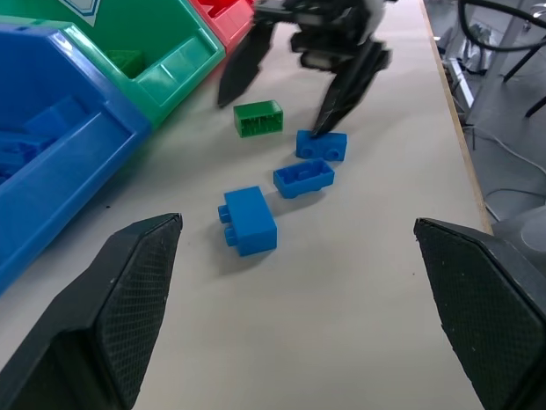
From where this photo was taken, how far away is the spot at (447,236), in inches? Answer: 3.4 inches.
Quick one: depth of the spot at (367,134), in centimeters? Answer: 25.2 centimeters.
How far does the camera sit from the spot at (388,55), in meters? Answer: 0.238 meters.
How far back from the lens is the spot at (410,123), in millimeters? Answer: 261 millimeters.
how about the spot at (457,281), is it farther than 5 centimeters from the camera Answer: Yep.
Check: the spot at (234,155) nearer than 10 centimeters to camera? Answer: Nope.
